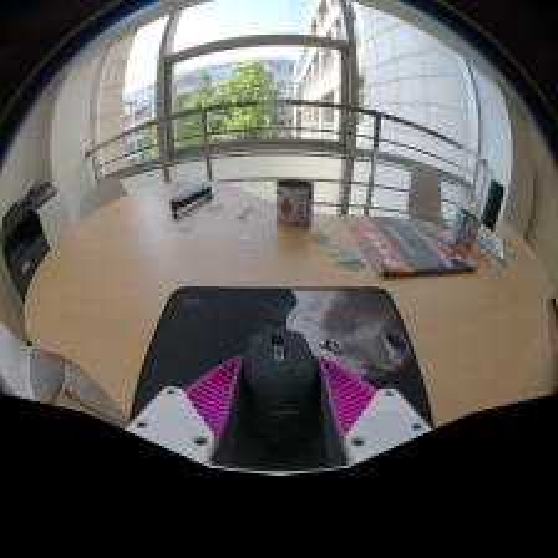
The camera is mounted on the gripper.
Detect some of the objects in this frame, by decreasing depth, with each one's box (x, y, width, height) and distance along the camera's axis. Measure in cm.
white chair: [406, 162, 37, 57], 116.1 cm
tin can: [277, 179, 37, 50], 37.5 cm
red and black magazine: [346, 214, 132, 60], 36.6 cm
small paper card: [329, 252, 37, 20], 33.8 cm
black mouse pad: [130, 286, 303, 140], 23.1 cm

